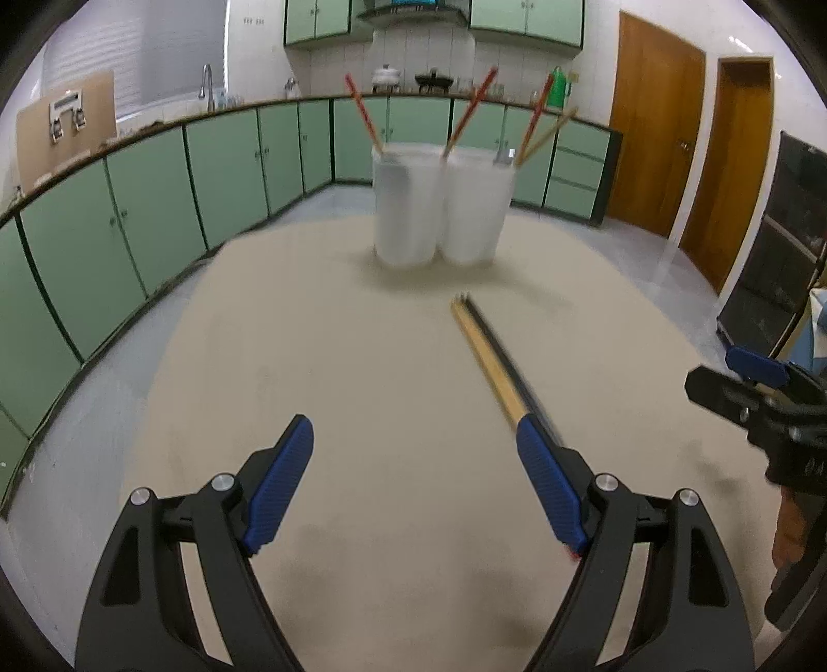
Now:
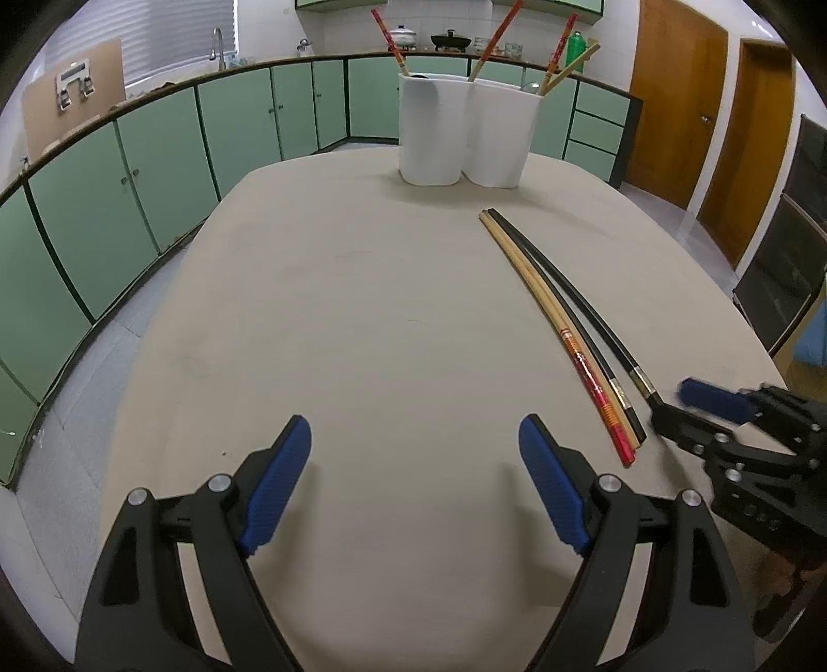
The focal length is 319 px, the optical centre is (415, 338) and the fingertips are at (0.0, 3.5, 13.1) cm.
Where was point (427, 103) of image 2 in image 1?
[399, 189]
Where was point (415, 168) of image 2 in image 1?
[389, 251]
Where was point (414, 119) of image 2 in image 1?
[388, 204]
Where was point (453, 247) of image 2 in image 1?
[423, 346]
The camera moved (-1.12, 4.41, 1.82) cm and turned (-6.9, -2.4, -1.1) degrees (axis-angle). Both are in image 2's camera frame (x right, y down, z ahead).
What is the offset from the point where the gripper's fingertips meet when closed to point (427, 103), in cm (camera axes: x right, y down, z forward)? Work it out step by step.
In image 1: (399, 189)
Lens distortion: too large to triangulate
Depth ≈ 23.2 cm
Right of the camera ≈ 1.1 cm
Down from the camera ≈ -21.4 cm
From the fingertips = (right, down, depth) - fingertips = (1.1, -21.4, 23.2) - (0.0, 3.5, 13.1) = (1.1, -24.9, 10.1) cm
Between the fingers? no
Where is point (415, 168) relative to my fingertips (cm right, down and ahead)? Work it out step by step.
In image 1: (389, 251)
Lens distortion: too large to triangulate
Depth ≈ 29.1 cm
Right of the camera ≈ 0.1 cm
Down from the camera ≈ -17.3 cm
From the fingertips = (right, down, depth) - fingertips = (0.1, -17.3, 29.1) - (0.0, 3.5, 13.1) = (0.1, -20.8, 16.0) cm
Between the fingers? no
